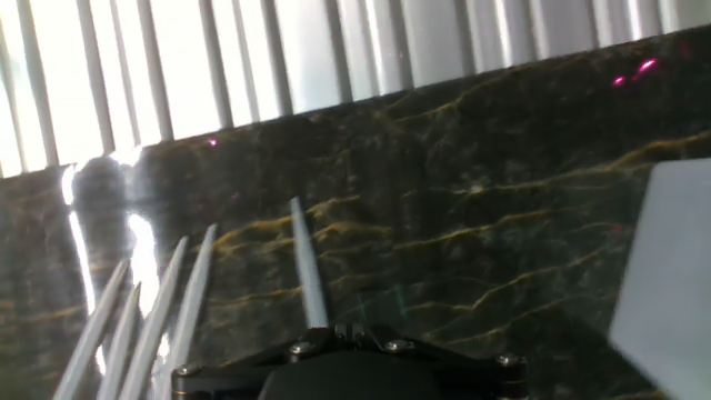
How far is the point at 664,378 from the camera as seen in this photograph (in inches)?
9.82

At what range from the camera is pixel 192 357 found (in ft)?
1.089

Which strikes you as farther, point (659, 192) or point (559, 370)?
point (559, 370)

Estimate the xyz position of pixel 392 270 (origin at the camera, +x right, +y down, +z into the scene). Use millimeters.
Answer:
(22, 49, 323)

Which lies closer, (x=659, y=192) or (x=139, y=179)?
(x=659, y=192)

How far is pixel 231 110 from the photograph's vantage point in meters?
0.324

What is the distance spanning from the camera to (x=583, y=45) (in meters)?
0.311

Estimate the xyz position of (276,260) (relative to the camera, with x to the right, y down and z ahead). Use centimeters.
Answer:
(-5.4, 4.3, 32.6)

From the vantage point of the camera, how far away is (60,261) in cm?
33.3

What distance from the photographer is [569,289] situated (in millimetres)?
318

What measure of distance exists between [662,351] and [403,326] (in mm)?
143

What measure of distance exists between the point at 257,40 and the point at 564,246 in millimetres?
235

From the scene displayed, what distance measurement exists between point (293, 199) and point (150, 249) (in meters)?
0.100

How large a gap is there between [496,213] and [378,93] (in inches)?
4.20

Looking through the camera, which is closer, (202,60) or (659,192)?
(659,192)

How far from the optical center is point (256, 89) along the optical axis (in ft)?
1.060

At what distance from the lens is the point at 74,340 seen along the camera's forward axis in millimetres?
335

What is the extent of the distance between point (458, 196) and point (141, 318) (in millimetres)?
221

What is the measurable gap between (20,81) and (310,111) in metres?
0.193

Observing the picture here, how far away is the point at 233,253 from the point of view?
327 millimetres

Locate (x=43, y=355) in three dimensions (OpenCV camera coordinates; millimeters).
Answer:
(-211, 107, 337)
